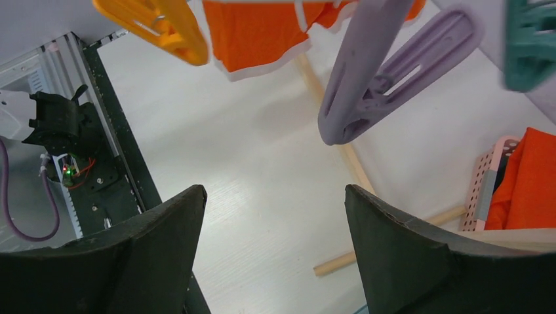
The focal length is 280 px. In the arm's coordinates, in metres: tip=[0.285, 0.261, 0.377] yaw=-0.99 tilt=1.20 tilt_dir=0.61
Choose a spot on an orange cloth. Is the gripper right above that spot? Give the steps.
Orange cloth: at (524, 197)
Spot straight below the gripper: (291, 231)
Gap right in the image ≈ 0.334 m
Gap up in the image ≈ 0.039 m
Image right, in the arm's axes = (cos(yaw), sin(yaw)) = (cos(-0.99), sin(-0.99)) = (0.549, -0.836)
Image up, in the arm's axes = (-sin(yaw), cos(yaw)) = (0.836, 0.549)
Move = gap right × image right + gap up × image up = 0.334 × (0.549, -0.836) + 0.039 × (0.836, 0.549) = (0.216, -0.258) m
Goal = tip + move = (0.285, 0.261) + (0.216, -0.258) = (0.501, 0.003) m
Length of the move = √(0.216² + (-0.258)²) = 0.336 m
Lined up (within 0.02 m)? 0.336 ≥ 0.02, so no
